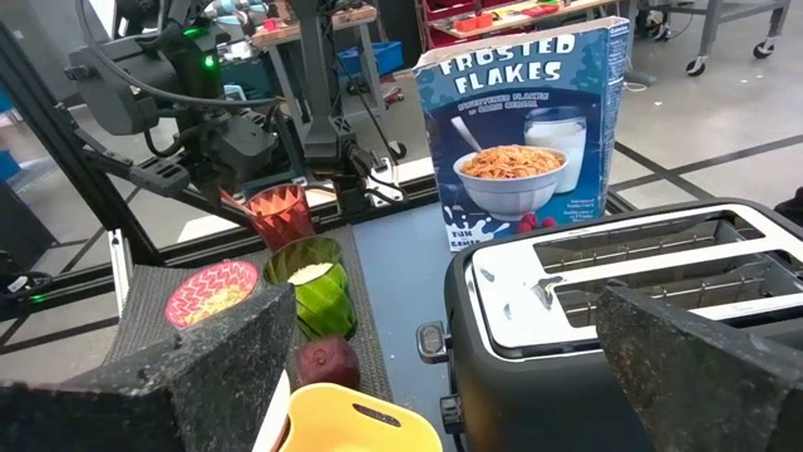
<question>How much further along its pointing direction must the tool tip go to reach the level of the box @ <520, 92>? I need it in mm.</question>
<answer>349</answer>
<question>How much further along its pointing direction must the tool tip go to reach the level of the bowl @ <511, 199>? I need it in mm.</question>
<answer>375</answer>
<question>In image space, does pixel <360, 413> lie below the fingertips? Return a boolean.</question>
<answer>true</answer>
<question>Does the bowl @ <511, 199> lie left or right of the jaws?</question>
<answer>right</answer>
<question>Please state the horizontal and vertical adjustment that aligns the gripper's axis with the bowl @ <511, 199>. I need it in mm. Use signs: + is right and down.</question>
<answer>(120, 82)</answer>
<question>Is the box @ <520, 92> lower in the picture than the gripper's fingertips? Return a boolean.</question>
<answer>false</answer>
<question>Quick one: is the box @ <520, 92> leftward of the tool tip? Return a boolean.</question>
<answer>false</answer>
